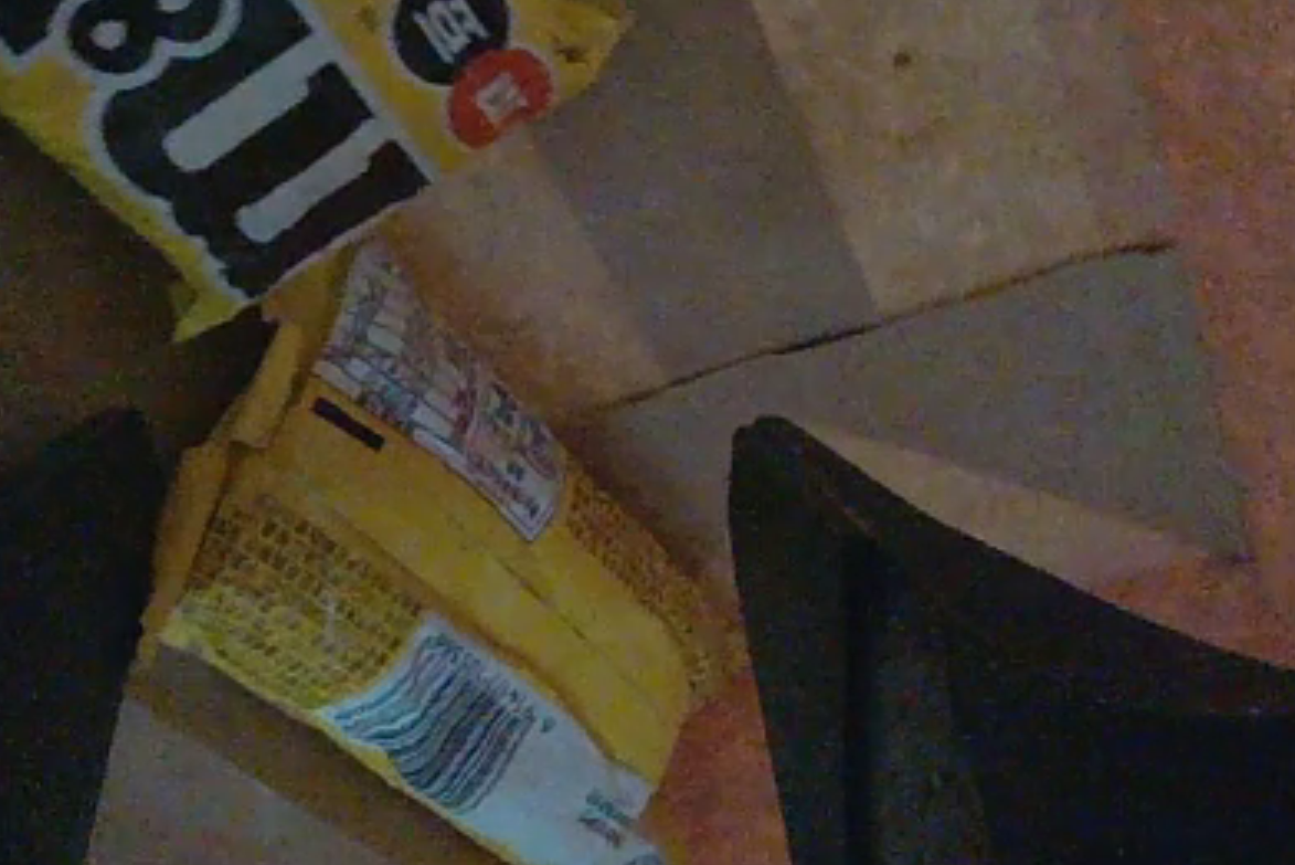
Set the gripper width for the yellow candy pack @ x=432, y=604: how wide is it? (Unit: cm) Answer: I'd estimate 4.8 cm.
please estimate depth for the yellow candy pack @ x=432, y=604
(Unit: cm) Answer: 16.0 cm.
